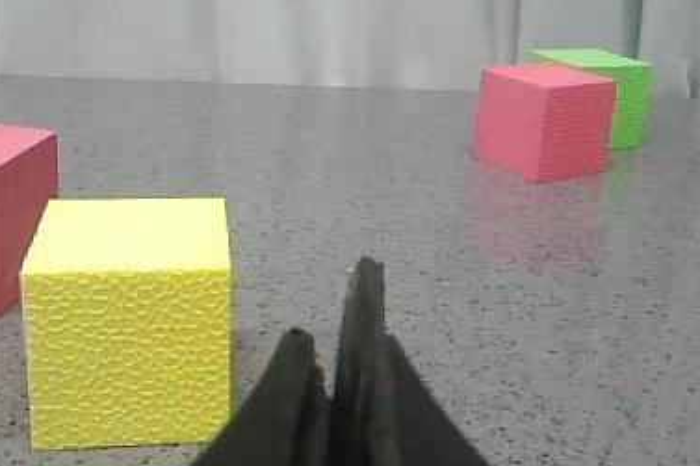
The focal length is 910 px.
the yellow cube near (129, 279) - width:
5.9 cm.
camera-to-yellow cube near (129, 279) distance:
26.5 cm.
